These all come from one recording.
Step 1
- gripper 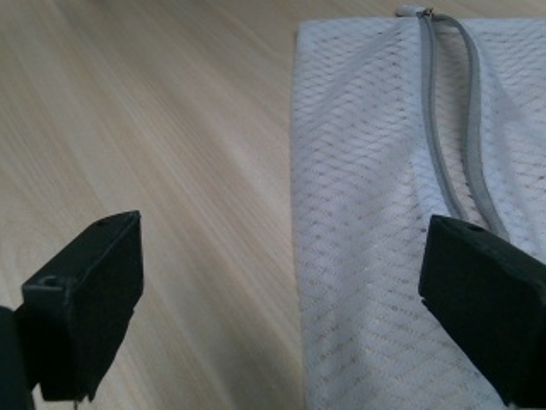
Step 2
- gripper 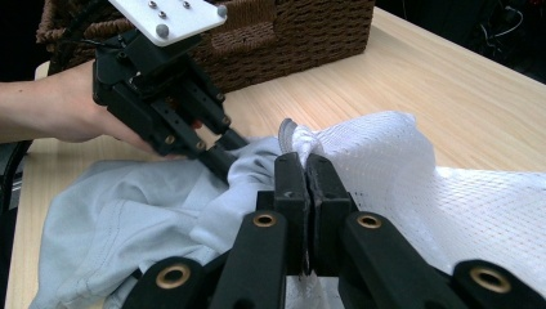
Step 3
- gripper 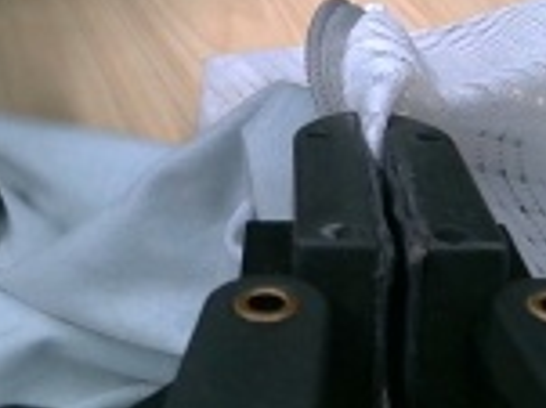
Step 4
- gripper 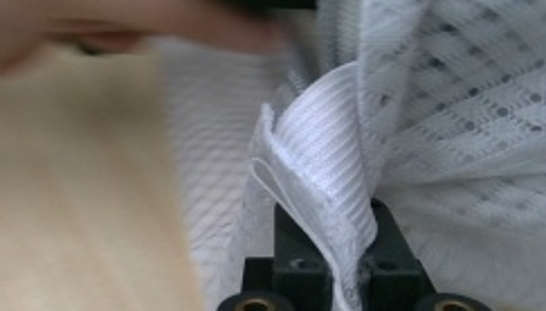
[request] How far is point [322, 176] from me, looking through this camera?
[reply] Approximately 8.9 cm.
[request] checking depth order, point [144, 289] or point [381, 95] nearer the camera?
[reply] It looks like point [381, 95] is nearer.
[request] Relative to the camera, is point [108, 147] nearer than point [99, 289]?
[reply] nope
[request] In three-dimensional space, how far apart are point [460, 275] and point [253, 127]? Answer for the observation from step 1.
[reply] 12.2 cm
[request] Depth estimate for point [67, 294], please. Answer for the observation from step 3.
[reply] It's about 22.0 cm away.
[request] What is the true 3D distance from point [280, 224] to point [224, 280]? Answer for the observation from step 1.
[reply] About 3.3 cm, straight-line.
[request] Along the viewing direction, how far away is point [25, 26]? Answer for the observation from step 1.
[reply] The depth is 21.7 cm.
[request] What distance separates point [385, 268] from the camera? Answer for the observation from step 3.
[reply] That's 8.0 cm.
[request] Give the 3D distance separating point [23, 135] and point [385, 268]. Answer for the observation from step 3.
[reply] Roughly 16.9 cm in a straight line.
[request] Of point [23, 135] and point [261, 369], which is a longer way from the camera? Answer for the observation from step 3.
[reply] The more distant is point [23, 135].
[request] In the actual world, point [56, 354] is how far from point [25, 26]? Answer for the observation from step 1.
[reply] That's roughly 23.7 cm.
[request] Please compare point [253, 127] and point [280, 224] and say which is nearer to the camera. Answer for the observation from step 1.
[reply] Point [280, 224], it seems.
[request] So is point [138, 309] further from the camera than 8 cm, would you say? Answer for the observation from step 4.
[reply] yep
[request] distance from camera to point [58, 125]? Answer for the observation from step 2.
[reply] I'd estimate 21.6 cm.
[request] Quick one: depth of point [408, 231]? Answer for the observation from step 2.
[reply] Maybe 21.1 cm.
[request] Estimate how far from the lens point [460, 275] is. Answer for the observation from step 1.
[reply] The camera is 8.4 cm from point [460, 275].
